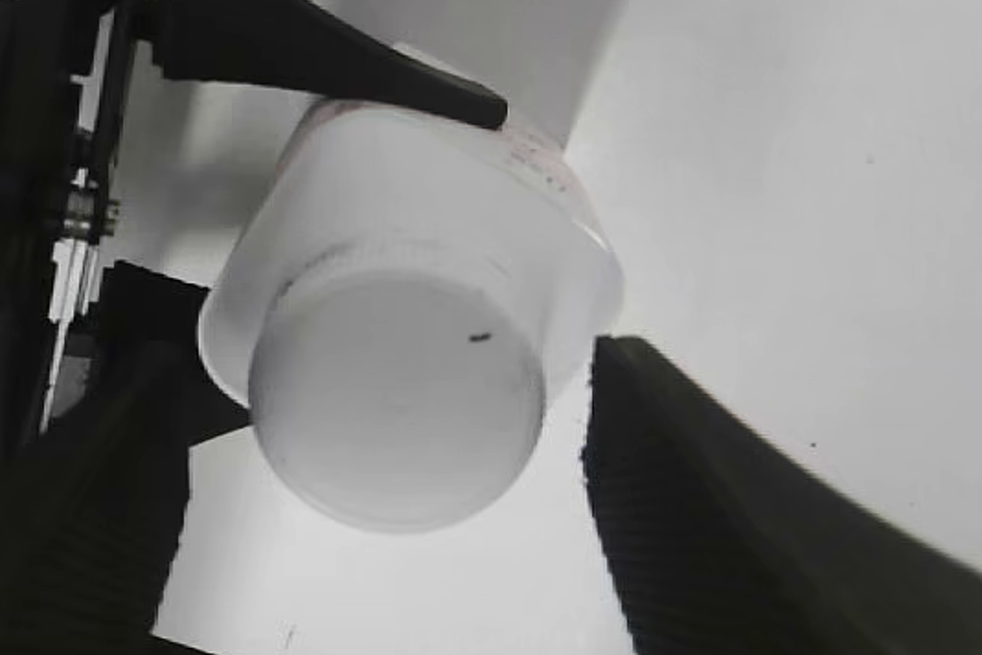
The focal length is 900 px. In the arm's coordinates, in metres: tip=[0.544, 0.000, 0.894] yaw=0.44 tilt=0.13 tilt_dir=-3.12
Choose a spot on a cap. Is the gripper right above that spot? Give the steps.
Cap: pixel (398, 400)
Going straight down, the gripper lands at: (389, 408)
Gap right in the picture ~ 0.002 m
Gap up in the picture ~ 0.006 m
Picture right, in the arm's axes = (cos(yaw), sin(yaw)) = (cos(0.44), sin(0.44)) = (0.905, 0.426)
Picture up, in the arm's axes = (-sin(yaw), cos(yaw)) = (-0.426, 0.905)
Move = gap right * picture right + gap up * picture up = 0.002 * (0.905, 0.426) + 0.006 * (-0.426, 0.905) = (-0.001, 0.006) m
New position = tip + move = (0.544, 0.000) + (-0.001, 0.006) = (0.543, 0.006) m
Length of the move = sqrt((-0.001)**2 + 0.006**2) = 0.006 m
Lined up (within 0.02 m)? 0.006 < 0.02, so yes
